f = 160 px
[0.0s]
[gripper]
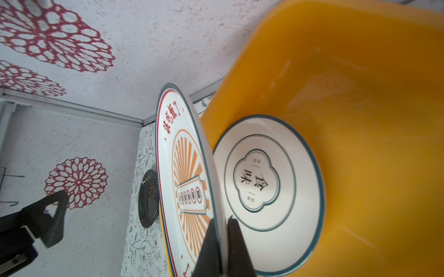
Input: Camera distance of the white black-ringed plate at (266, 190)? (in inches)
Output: The depth is 8.0 inches.
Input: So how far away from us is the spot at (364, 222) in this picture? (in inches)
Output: Depth: 5.8 inches.
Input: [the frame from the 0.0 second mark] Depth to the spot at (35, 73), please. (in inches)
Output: Approximately 16.0 inches.
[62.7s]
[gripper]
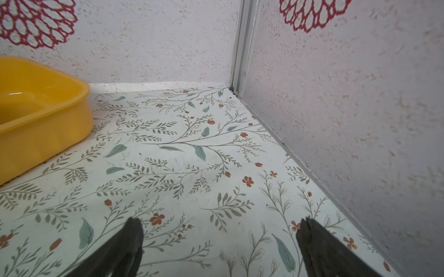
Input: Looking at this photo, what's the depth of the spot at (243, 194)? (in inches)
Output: Approximately 8.9 inches.
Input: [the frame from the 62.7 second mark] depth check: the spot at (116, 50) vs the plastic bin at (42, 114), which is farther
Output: The spot at (116, 50) is the more distant one.
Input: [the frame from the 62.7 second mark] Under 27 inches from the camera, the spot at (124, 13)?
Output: yes
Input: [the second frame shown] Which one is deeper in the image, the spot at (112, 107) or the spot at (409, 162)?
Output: The spot at (112, 107) sits farther back.
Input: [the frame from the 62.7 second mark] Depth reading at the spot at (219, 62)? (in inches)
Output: 19.8 inches or so.
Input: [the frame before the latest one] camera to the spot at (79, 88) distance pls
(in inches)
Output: It's 18.6 inches away.
